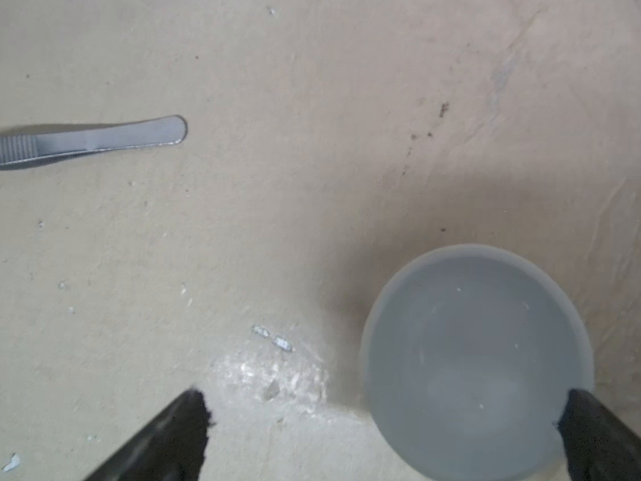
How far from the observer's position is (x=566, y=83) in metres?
0.114

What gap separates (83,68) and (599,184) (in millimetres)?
206

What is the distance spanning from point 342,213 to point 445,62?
0.063m

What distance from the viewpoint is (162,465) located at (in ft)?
0.290

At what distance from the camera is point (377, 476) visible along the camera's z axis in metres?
0.144

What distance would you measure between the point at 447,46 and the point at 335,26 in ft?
0.140

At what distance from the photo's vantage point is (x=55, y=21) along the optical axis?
17.8cm

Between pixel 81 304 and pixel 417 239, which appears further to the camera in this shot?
pixel 81 304

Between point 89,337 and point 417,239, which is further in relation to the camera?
point 89,337

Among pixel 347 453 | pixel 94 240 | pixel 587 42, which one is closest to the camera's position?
pixel 587 42

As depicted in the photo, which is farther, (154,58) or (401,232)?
(154,58)

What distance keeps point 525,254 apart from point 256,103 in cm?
11.2

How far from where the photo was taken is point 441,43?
0.126 m

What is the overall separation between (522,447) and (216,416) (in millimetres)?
111

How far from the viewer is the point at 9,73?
187mm

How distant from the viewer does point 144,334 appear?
0.172 metres

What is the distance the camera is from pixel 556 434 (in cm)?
10.3

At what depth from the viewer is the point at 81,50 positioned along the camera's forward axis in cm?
17.5

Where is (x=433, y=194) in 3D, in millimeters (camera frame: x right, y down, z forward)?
(40, -15, 131)

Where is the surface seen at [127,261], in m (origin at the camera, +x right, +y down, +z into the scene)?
(-0.075, 0.007, 0.173)

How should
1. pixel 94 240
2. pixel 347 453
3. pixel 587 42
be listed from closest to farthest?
pixel 587 42, pixel 347 453, pixel 94 240

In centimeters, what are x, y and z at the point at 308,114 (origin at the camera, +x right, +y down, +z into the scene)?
(-0.4, -4.5, 14.4)

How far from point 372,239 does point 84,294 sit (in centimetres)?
12.2
